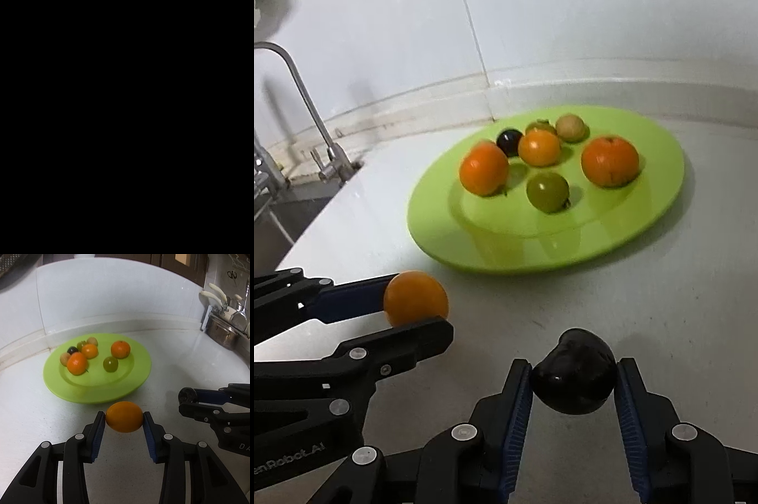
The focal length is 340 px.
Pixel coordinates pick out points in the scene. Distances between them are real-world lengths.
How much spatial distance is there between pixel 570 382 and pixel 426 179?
0.773ft

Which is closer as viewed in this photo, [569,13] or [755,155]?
[755,155]

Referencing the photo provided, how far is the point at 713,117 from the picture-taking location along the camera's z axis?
0.273 metres

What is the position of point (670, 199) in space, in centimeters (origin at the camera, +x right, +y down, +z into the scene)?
(9.8, -3.4, 18.7)

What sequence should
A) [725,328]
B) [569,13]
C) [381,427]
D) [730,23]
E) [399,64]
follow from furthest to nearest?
[399,64] > [569,13] > [730,23] > [381,427] > [725,328]

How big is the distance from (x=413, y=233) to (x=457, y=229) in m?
0.033

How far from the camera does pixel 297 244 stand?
346mm

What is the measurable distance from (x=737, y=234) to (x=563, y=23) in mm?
262

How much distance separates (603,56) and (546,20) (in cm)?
7.0

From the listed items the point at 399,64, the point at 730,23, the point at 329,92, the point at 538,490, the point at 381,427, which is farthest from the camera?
the point at 329,92

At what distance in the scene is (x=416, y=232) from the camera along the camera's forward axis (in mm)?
241

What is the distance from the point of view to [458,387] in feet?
0.545

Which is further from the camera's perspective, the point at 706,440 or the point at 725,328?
the point at 725,328

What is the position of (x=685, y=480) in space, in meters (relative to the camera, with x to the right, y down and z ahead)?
(0.038, 0.052, 0.055)

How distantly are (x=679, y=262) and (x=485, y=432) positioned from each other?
5.94 inches

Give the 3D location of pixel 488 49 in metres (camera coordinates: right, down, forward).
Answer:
(-0.030, -0.229, 0.337)

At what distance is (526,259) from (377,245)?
0.502ft

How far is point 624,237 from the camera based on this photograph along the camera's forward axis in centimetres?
17.7

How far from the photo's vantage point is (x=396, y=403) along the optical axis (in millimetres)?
169

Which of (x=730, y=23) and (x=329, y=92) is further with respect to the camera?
(x=329, y=92)

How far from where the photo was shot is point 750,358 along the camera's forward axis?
12.5cm

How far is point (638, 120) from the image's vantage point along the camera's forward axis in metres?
0.267

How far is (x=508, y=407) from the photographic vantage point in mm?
88
